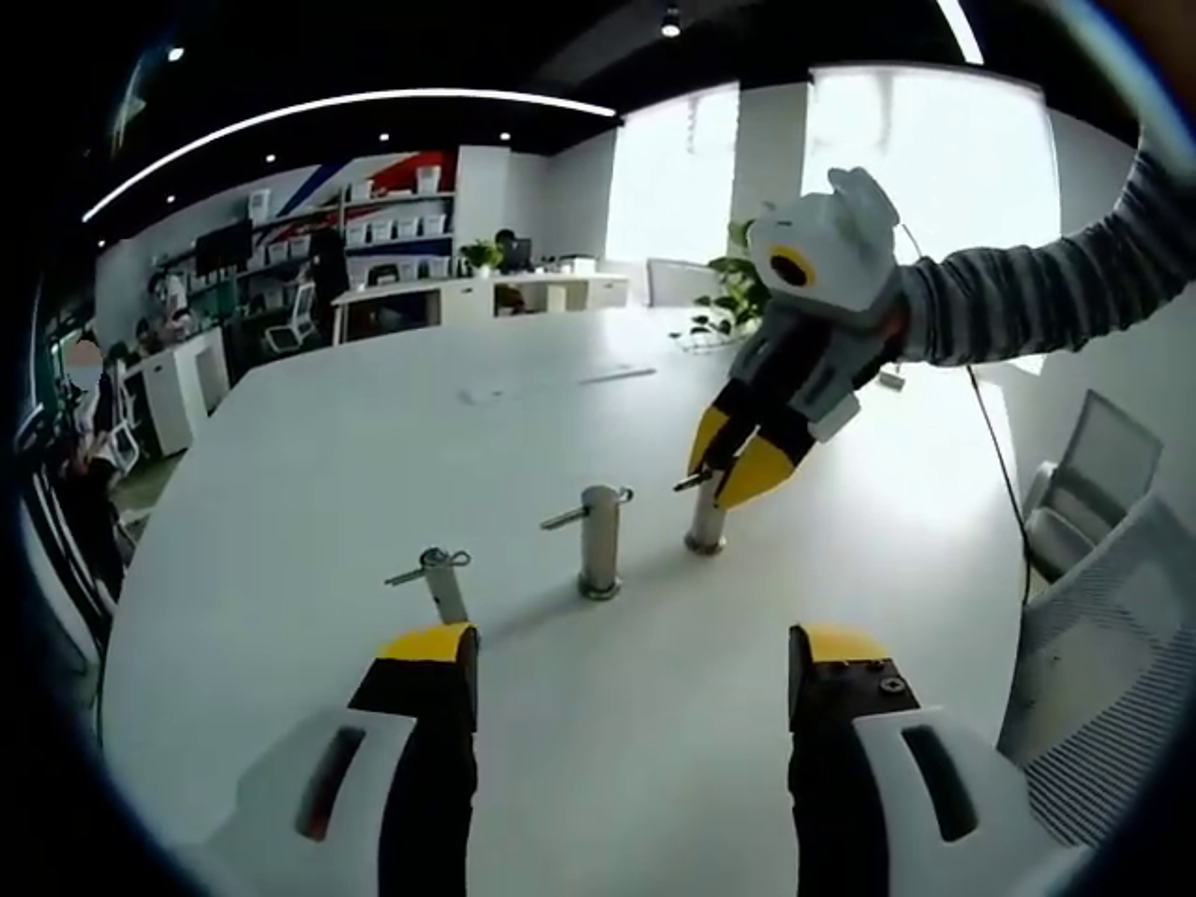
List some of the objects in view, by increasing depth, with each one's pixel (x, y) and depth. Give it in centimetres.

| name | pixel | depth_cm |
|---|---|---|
| green potted plant | [742, 299] | 78.9 |
| white office chair | [671, 283] | 168.0 |
| white desk | [453, 301] | 246.9 |
| white cabinet | [460, 301] | 250.0 |
| green potted plant | [481, 255] | 283.7 |
| white storage bin | [380, 230] | 358.2 |
| white storage bin | [428, 178] | 366.7 |
| white storage bin | [432, 225] | 395.5 |
| white storage bin | [438, 266] | 417.7 |

